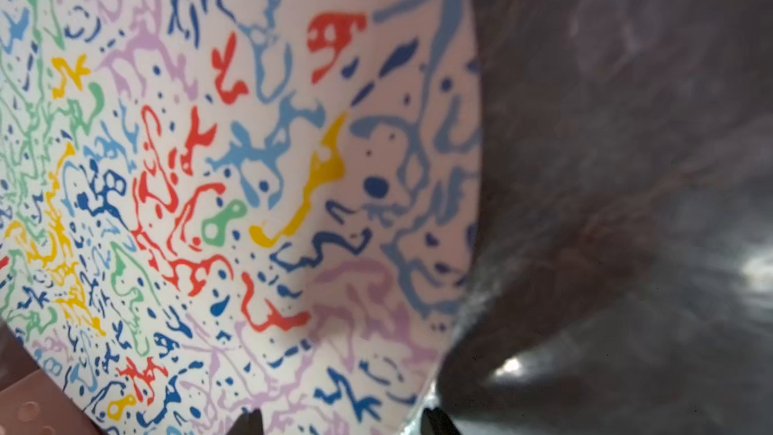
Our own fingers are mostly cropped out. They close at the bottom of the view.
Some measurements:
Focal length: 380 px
In the gripper's frame, the plate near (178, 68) sits relative to its pointing line, up or down, at 3.0 inches up.
The TCP must translate sideways to align with the plate, by 1.6 inches to the left.
Counting only the direction the gripper points, the plate is ahead of the jaw tips by 1.5 inches.
